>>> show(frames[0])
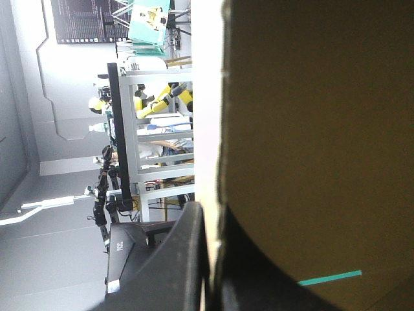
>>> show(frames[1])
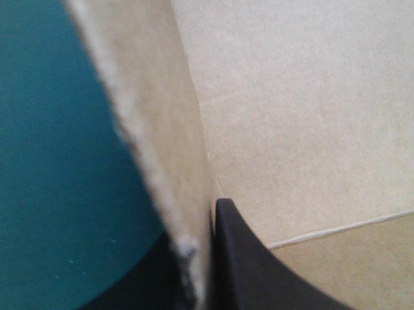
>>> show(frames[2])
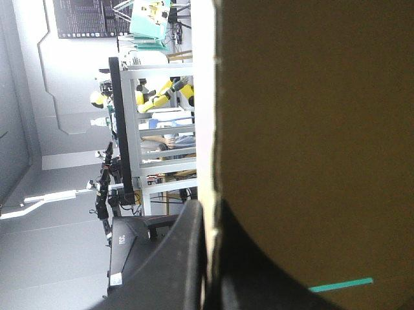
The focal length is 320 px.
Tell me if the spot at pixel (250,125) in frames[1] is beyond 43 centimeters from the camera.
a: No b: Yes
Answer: a: No
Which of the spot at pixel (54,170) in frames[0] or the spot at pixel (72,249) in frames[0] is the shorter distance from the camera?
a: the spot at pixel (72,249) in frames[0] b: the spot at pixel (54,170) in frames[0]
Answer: a: the spot at pixel (72,249) in frames[0]
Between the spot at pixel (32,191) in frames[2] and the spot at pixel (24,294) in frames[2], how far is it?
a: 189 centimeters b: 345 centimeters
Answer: a: 189 centimeters
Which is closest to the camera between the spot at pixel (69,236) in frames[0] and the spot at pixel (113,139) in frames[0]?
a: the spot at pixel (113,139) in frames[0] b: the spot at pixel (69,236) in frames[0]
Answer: a: the spot at pixel (113,139) in frames[0]
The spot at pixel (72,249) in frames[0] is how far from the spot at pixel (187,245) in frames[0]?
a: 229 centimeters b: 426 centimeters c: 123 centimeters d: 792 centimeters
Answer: b: 426 centimeters
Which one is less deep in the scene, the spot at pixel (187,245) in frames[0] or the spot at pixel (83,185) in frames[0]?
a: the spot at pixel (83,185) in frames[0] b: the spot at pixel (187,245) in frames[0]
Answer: b: the spot at pixel (187,245) in frames[0]
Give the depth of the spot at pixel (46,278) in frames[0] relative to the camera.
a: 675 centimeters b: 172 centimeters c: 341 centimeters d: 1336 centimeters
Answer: c: 341 centimeters
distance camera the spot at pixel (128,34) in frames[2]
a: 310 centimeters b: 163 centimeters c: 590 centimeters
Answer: a: 310 centimeters
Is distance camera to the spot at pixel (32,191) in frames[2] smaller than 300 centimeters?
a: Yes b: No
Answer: b: No
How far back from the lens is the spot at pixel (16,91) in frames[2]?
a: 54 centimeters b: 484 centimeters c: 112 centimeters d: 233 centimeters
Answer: b: 484 centimeters
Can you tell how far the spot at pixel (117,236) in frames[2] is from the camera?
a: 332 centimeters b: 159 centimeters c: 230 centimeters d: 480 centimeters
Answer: b: 159 centimeters
